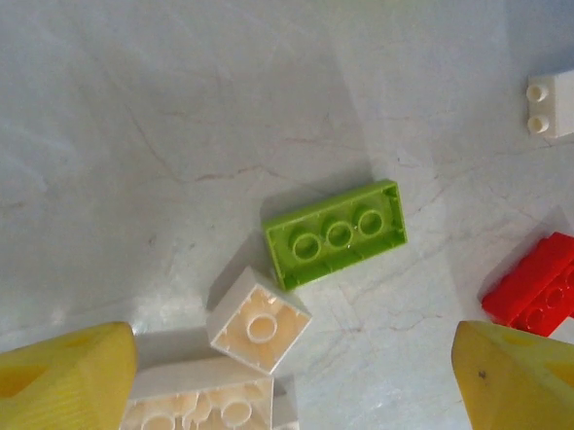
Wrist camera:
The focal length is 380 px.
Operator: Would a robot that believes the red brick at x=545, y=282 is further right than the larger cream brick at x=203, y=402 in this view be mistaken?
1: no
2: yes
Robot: 1
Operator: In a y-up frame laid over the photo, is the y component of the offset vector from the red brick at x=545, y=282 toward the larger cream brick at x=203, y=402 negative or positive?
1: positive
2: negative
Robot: 2
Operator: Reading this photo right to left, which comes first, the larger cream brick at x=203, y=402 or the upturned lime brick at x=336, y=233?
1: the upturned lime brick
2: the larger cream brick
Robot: 1
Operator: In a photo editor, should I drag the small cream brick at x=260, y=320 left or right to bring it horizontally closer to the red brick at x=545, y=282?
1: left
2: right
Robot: 2
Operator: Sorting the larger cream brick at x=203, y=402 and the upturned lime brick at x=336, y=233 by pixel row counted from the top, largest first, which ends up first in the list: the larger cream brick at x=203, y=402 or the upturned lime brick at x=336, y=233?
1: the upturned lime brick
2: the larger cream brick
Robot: 2
